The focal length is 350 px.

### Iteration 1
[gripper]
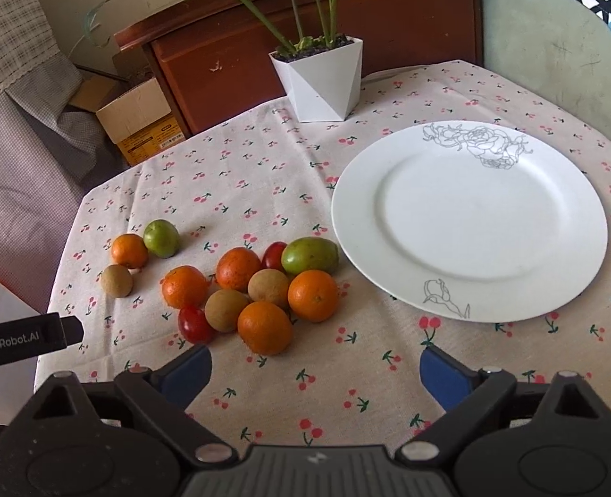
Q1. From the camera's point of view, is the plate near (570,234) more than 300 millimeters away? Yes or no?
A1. No

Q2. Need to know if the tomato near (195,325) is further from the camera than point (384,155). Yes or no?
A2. No

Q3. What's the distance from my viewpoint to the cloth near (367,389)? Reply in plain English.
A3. The depth of the cloth near (367,389) is 171 millimeters.

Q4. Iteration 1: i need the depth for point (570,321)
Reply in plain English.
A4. The depth of point (570,321) is 160 millimeters.

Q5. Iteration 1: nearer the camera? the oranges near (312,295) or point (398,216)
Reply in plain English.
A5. Looking at the oranges near (312,295) and point (398,216), the camera sits closer to the oranges near (312,295).


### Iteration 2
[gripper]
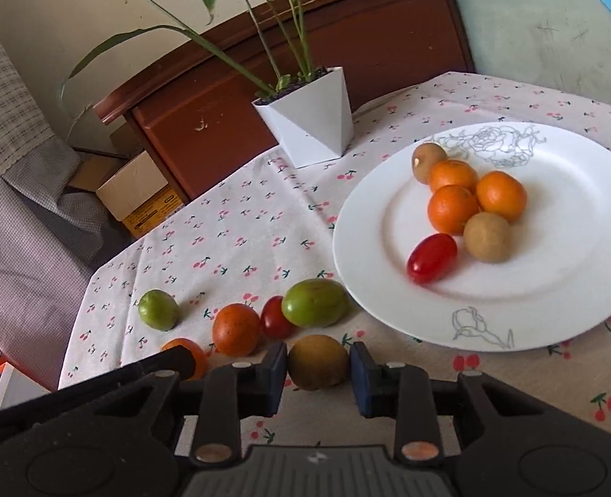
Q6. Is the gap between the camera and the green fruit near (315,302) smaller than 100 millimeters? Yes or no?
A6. No


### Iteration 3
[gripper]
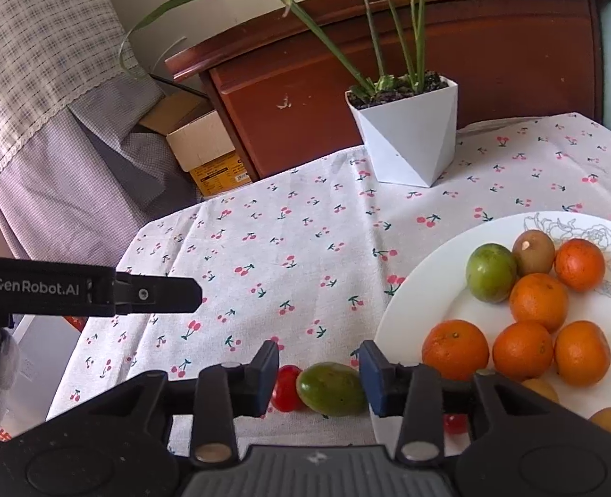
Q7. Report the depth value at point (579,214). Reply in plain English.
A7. The photo places point (579,214) at a depth of 177 millimeters.

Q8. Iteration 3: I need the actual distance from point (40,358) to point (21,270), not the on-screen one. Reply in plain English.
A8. The estimated distance from point (21,270) to point (40,358) is 397 millimeters.

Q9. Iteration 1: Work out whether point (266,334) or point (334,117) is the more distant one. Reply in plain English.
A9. Between point (334,117) and point (266,334), the one that lies farther from the camera is point (334,117).


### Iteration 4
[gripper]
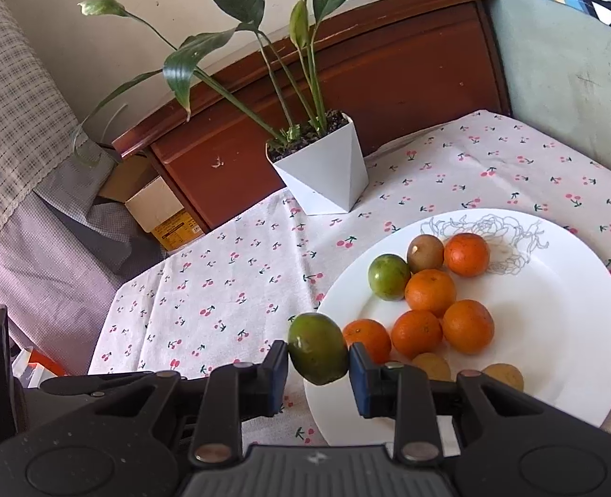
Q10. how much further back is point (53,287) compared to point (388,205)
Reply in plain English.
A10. Seen from the camera, point (53,287) lies further off than point (388,205) by about 162 millimeters.


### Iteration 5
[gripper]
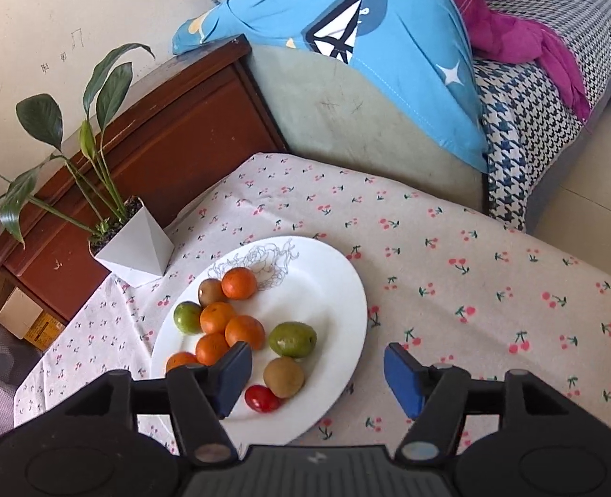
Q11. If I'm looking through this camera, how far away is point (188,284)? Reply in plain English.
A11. The distance between the lens and point (188,284) is 376 millimeters.

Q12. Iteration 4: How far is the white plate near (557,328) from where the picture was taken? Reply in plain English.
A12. The white plate near (557,328) appears at a camera distance of 160 millimeters.

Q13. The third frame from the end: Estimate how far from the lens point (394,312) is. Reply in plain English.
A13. From the lens, point (394,312) is about 183 millimeters away.

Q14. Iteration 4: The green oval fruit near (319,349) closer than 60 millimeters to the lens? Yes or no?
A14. No

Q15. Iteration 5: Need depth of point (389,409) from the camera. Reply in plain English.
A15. Point (389,409) lies at roughly 200 millimeters from the camera.

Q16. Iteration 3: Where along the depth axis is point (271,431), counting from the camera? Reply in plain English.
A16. The distance from the camera to point (271,431) is 168 millimeters.

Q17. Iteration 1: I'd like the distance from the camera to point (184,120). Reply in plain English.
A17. Relative to the camera, point (184,120) sits at a depth of 421 millimeters.

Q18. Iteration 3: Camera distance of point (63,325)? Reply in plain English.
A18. The distance between the lens and point (63,325) is 398 millimeters.

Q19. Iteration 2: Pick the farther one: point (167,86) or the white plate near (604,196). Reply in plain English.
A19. Of point (167,86) and the white plate near (604,196), the one with the larger depth is point (167,86).

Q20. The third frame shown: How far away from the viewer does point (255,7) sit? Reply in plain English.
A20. Point (255,7) sits 595 millimeters from the camera.

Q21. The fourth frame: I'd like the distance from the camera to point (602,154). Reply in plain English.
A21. In camera coordinates, point (602,154) has a depth of 257 millimeters.

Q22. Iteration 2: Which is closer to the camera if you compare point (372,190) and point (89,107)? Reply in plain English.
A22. Looking at point (372,190) and point (89,107), the camera sits closer to point (372,190).

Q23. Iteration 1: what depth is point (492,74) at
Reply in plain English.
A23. Relative to the camera, point (492,74) sits at a depth of 379 millimeters.

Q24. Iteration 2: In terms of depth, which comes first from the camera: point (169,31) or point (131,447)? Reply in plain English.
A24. Of point (169,31) and point (131,447), the shallower in depth is point (131,447).

